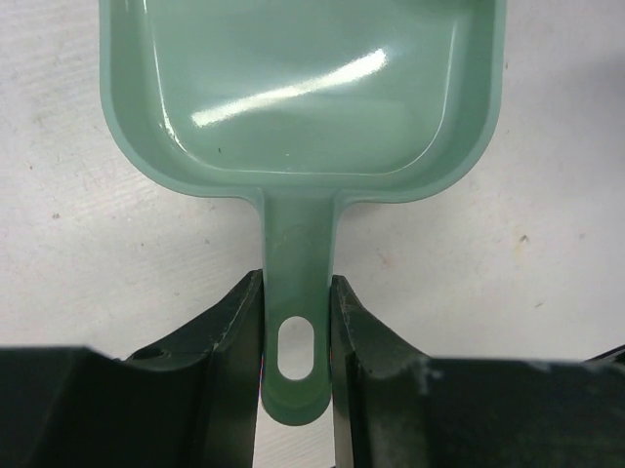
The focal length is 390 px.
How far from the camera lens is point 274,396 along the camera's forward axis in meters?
0.136

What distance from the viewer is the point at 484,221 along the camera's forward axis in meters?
0.256

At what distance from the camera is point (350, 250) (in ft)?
0.797

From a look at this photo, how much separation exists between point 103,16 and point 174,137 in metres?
0.048

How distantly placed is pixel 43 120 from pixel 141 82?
0.320 feet

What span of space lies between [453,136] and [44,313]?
23.5 centimetres

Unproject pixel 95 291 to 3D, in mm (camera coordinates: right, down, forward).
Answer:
(-125, 31, 221)

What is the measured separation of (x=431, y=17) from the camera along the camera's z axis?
0.493 feet

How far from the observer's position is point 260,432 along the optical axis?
247 mm

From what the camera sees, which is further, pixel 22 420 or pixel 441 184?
pixel 441 184

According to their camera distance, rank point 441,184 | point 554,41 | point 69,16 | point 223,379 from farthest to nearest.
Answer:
point 554,41 > point 69,16 > point 441,184 > point 223,379

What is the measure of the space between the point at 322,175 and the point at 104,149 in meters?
0.133

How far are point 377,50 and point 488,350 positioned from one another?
0.710ft

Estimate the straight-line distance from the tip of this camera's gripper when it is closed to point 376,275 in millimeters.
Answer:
109

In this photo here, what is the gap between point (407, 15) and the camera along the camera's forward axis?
150mm

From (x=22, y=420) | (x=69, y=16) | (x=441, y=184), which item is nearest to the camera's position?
(x=22, y=420)

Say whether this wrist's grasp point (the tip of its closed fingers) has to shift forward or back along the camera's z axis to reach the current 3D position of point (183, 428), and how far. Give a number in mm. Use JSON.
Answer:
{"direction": "back", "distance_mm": 91}

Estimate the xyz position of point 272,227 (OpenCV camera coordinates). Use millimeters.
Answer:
(-13, -4, 131)

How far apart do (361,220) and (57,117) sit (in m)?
0.183

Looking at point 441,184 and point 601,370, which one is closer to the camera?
point 601,370

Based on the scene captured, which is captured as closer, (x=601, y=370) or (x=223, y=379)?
(x=601, y=370)

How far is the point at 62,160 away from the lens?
0.210 meters

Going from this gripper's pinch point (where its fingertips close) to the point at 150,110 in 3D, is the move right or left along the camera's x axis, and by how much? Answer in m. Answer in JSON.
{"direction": "left", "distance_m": 0.058}

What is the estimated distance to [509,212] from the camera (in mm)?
258

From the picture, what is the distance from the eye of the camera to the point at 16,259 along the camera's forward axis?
0.695 ft

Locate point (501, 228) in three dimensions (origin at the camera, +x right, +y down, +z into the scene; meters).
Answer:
(0.129, -0.007, 0.259)

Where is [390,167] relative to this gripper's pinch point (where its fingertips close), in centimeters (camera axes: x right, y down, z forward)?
(3.8, -4.7, 1.1)
